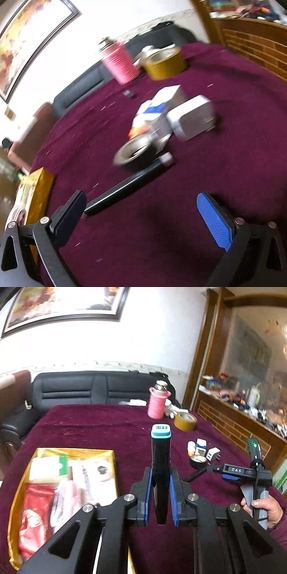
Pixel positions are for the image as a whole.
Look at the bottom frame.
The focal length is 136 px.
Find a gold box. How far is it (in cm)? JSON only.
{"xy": [73, 451], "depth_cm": 30.3}
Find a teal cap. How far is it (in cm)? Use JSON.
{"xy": [161, 431], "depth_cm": 9.4}
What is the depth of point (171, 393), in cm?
174.5
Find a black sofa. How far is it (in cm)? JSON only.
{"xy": [73, 391], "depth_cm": 121.2}
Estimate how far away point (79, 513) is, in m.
0.058
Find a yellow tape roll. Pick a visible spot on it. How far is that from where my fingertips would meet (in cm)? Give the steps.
Where the fingertips would meet: pixel (160, 471), depth ~ 13.1 cm
Yellow tape roll: pixel (185, 420), depth ~ 62.0 cm
Ahead = object depth - fingertip depth = 62.0 - 13.1 = 48.9 cm
Right of the fingertips ~ 11.3 cm
Down from the fingertips ~ -10.2 cm
Distance = sqrt(ahead**2 + right**2 + down**2) = sqrt(48.9**2 + 11.3**2 + (-10.2)**2) = 51.2 cm
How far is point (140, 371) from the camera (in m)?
1.686
